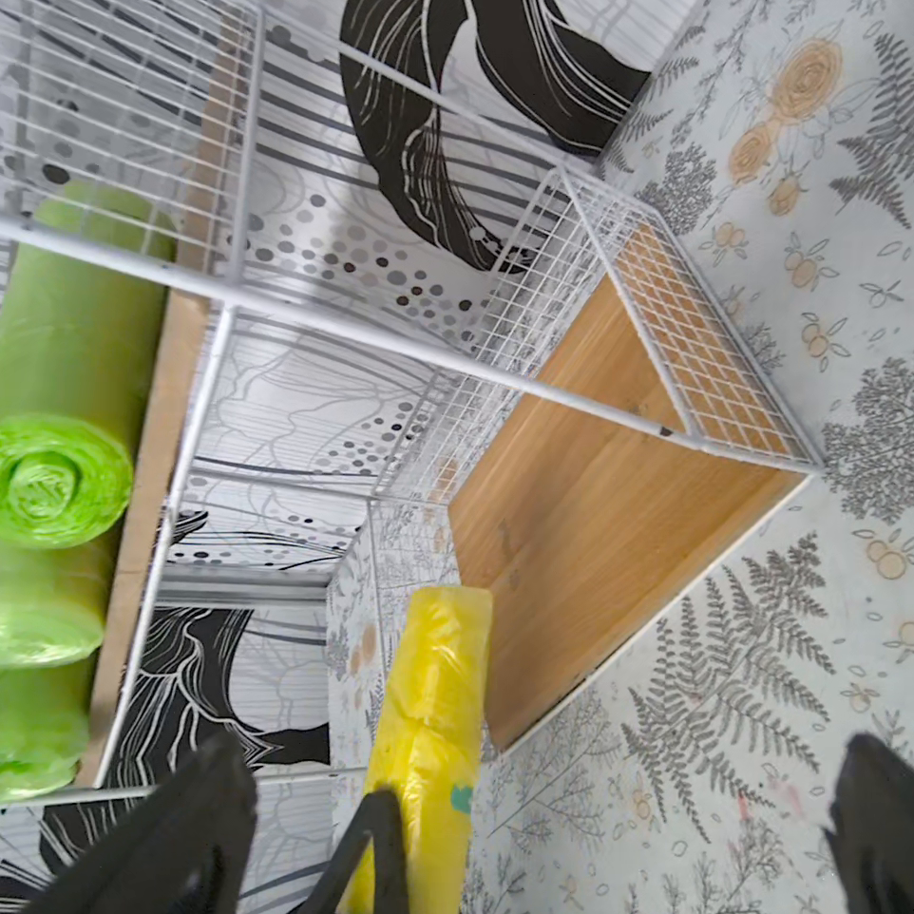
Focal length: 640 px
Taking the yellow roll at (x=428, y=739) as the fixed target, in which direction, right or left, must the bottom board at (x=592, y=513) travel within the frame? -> Left
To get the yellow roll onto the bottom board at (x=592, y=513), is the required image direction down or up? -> Up
